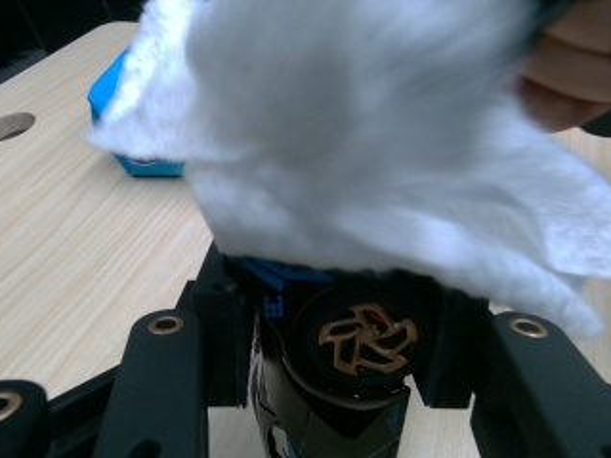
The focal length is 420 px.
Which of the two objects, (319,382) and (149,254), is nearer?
(319,382)

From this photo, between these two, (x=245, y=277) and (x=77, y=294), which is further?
(x=77, y=294)

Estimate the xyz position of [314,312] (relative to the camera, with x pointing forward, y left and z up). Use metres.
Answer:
(0.076, -0.001, -0.015)

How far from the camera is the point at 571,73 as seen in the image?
11.7 centimetres

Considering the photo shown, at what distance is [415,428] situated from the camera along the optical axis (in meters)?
0.183

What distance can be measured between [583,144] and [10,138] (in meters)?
0.474

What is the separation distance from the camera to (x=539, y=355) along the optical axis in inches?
2.52

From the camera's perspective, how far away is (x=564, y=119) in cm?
13.1

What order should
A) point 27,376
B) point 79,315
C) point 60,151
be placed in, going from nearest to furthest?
point 27,376
point 79,315
point 60,151

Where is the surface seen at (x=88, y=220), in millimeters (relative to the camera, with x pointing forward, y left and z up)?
(281, 151, 6)

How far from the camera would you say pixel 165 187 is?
0.301 metres

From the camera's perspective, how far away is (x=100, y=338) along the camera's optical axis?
8.58 inches

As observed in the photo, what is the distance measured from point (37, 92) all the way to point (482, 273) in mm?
486

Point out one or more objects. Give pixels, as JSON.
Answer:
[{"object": "white wipe", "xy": [356, 144]}]

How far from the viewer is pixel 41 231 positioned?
0.904ft

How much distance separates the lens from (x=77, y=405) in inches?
2.36

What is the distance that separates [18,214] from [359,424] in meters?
0.305
